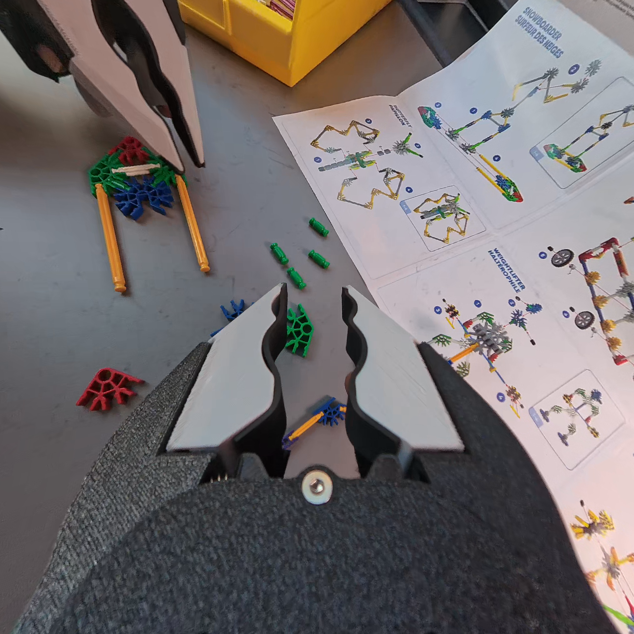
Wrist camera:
What's the depth to the spot at pixel (228, 369)? (in m)
about 0.084 meters
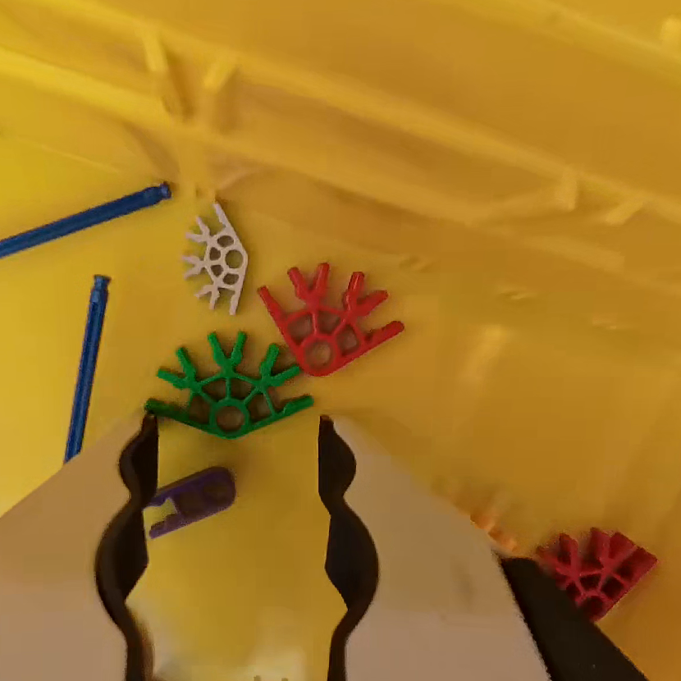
What's the depth to the spot at pixel (643, 217)? (in m)
about 0.088 meters
